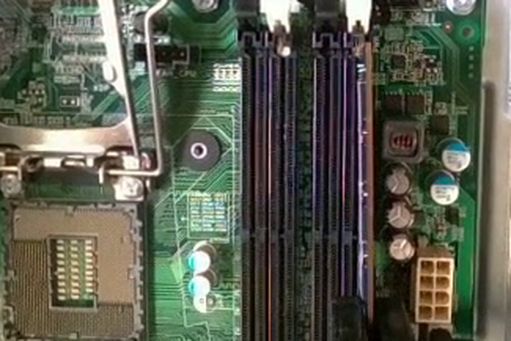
Find the real distance, not the image one, between the CPU socket at x=66, y=267 and the ram at x=368, y=183. Give it in m. distance from the CPU socket at x=66, y=267 to the ram at x=368, y=183 is roughly 0.094 m
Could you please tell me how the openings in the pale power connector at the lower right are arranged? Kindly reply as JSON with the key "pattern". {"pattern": "grid of two columns"}
Find the true width of the CPU socket at x=66, y=267. Give it in m. The CPU socket at x=66, y=267 is roughly 0.040 m across.
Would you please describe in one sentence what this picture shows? The picture shows a close-up of a computer's circuit board, with an open processor socket on the left, long vertical memory slots in the middle, and small electronic components on the right.
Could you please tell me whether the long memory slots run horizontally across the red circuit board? No, they run vertically, and the board is green.
